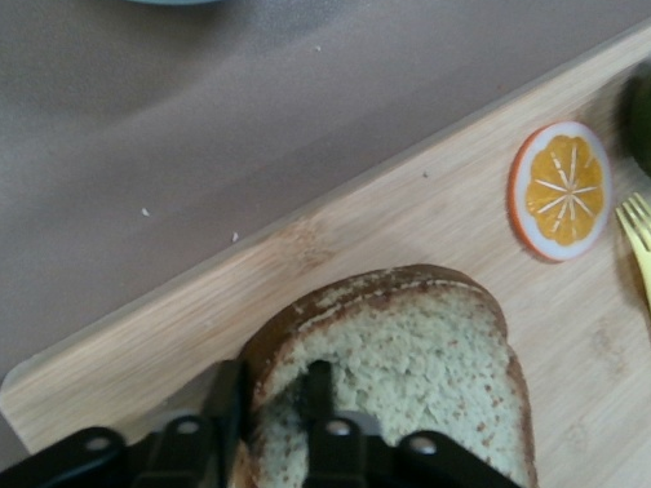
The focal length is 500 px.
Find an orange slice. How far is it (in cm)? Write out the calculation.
Position in the image: (561, 176)
Endpoints: (560, 122), (560, 260)
Span in the image = 260 - 122 = 138 px
Actual span ≈ 5.8 cm
Distance from the camera = focal length · actual span / span in the image = 500 · 5.8 / 138 = 21.0 cm
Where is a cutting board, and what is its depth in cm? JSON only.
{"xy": [429, 207], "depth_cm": 18.8}
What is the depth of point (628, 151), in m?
0.224
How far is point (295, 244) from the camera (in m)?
0.169
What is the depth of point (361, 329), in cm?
16.0
